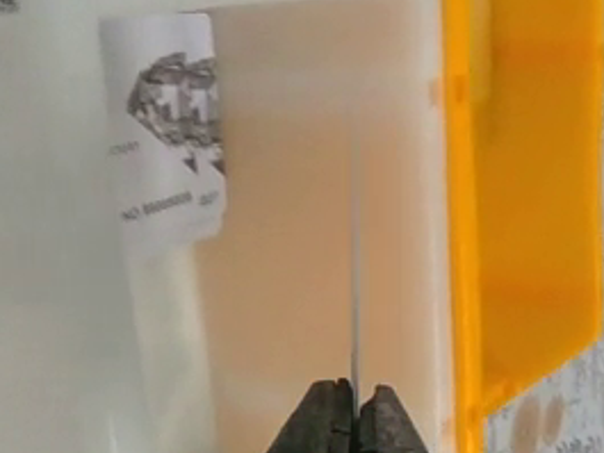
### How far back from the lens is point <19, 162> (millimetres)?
149

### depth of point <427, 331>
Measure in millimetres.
246

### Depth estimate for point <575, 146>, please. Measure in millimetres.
335

